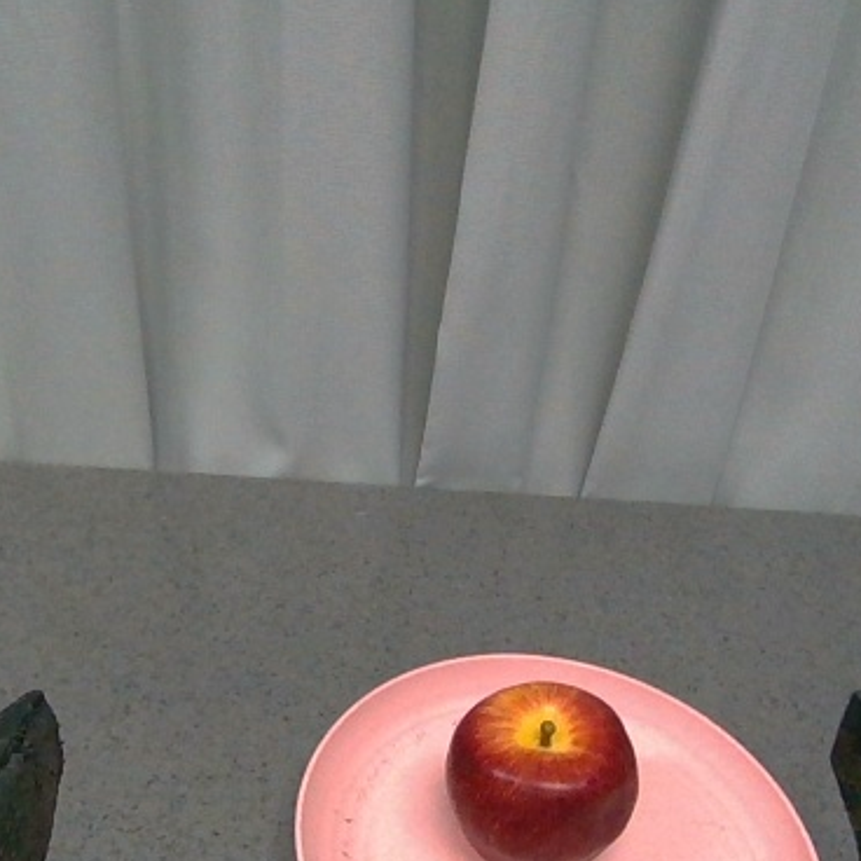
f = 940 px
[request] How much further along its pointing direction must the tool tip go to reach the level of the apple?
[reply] 7.7 in
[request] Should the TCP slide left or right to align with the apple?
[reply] right
